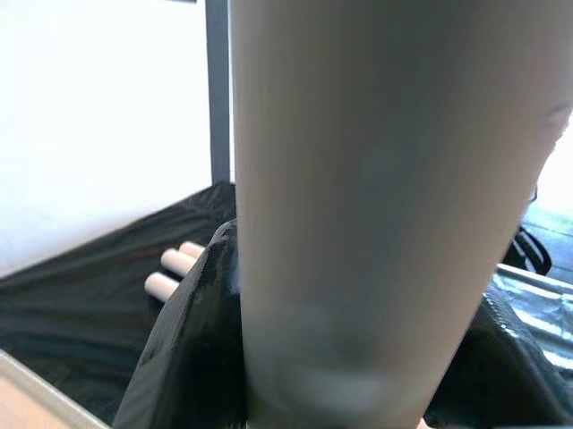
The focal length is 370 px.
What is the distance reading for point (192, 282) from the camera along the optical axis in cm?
6.6

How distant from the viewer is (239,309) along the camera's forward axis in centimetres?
6.2

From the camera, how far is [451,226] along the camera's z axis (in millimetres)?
51

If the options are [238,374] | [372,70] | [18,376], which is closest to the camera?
[372,70]

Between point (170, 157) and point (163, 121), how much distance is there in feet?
0.257

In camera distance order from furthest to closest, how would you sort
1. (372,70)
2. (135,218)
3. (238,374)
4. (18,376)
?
(135,218)
(18,376)
(238,374)
(372,70)

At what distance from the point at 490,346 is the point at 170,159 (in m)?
0.795

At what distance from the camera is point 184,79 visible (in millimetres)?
767

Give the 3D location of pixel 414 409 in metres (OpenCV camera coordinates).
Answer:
(0.021, 0.033, 0.061)

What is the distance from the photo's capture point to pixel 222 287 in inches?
2.49

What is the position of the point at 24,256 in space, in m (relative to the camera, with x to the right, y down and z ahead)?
(-0.407, 0.063, 0.550)

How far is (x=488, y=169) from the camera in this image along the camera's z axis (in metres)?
0.048

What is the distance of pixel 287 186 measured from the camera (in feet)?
0.170

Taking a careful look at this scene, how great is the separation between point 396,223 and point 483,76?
2.1 centimetres

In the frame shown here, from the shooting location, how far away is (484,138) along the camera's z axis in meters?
0.045

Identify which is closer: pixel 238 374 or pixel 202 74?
pixel 238 374

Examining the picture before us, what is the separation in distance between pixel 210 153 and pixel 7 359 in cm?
62.9

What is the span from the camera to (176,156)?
0.798m

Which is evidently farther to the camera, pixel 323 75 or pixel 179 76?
pixel 179 76

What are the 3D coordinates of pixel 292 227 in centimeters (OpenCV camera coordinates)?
(0.0, 0.2, 5.5)

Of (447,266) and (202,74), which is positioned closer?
(447,266)

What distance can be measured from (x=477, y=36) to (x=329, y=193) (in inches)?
0.98
